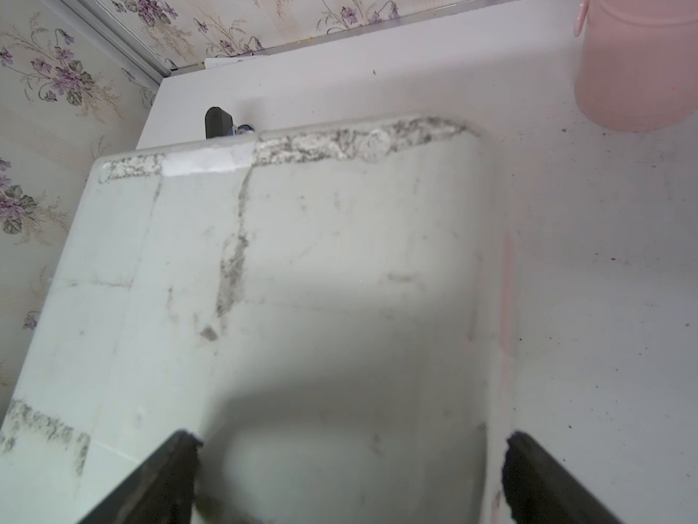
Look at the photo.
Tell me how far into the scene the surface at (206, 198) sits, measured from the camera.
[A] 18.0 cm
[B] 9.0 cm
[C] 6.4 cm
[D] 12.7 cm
D
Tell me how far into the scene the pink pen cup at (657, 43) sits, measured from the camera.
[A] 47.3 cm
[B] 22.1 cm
B
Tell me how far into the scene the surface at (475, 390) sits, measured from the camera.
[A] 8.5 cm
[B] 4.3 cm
A
